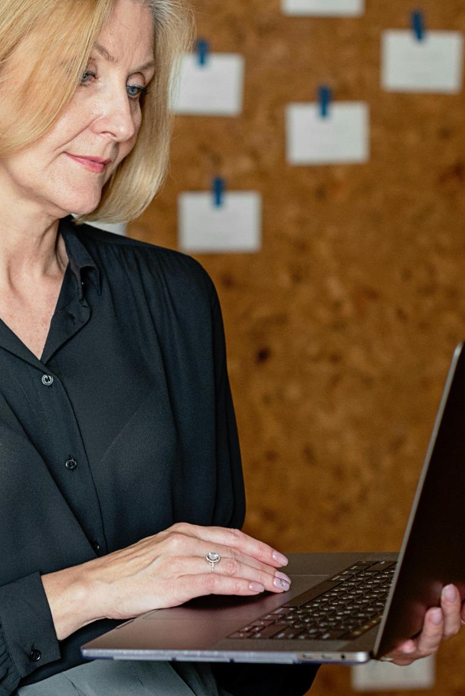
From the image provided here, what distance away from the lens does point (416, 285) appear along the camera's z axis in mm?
3270

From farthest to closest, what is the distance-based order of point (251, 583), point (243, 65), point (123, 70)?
point (243, 65), point (123, 70), point (251, 583)

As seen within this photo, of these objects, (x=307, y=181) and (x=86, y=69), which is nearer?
(x=86, y=69)

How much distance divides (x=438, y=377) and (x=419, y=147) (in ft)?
1.81

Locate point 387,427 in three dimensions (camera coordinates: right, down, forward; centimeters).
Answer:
(38, 19, 329)

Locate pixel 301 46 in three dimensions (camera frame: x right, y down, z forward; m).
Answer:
(0.16, -0.69, 3.13)

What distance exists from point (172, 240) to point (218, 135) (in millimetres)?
263

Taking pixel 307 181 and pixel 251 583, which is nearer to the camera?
pixel 251 583

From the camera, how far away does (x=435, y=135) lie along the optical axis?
3.24 metres

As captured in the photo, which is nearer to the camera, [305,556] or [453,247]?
[305,556]

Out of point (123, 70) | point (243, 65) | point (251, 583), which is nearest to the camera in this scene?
point (251, 583)

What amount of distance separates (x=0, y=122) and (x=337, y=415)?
5.97 feet

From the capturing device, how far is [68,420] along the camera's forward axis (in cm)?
158

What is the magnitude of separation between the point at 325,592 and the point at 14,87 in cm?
68

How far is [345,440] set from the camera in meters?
3.28

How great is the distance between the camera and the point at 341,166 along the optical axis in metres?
3.20

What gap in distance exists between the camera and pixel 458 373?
3.80 feet

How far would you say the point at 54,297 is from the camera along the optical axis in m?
1.71

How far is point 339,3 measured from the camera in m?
3.12

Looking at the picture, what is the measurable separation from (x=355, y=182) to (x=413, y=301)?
32 cm

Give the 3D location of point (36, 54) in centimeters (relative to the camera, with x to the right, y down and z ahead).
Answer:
(-23, -34, 156)

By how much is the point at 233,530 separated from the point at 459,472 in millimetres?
269

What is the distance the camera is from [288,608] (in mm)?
1361
